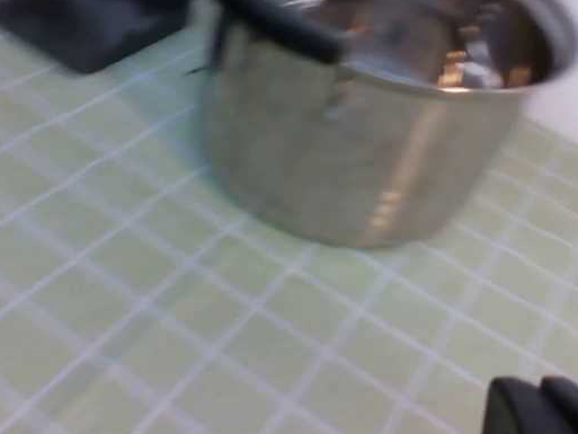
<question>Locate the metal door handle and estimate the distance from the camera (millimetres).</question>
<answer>no metal door handle visible</answer>
